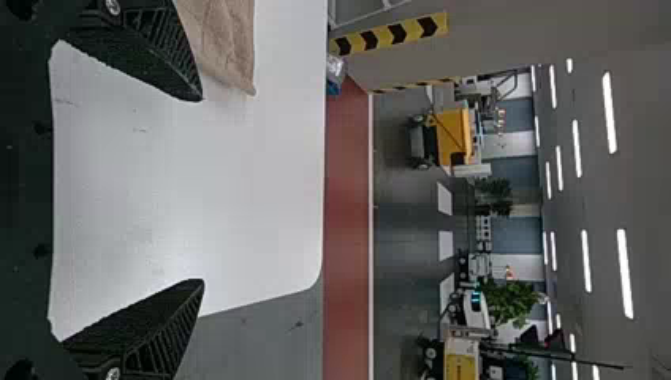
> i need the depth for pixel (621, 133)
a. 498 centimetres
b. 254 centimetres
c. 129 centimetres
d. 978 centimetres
a
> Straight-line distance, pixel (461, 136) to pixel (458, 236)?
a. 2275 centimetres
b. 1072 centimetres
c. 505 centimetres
c
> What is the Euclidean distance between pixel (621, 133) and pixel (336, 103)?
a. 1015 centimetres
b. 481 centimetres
b
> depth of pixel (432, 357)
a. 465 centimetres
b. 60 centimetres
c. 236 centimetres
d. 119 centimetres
a
